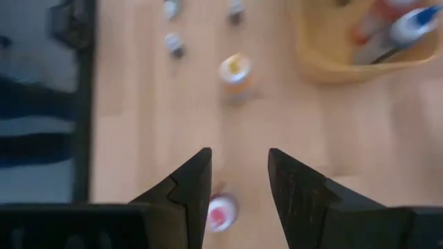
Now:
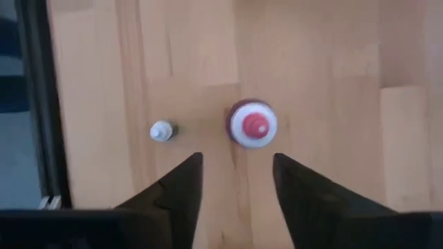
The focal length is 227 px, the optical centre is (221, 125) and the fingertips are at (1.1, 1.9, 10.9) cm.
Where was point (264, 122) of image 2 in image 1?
[221, 215]
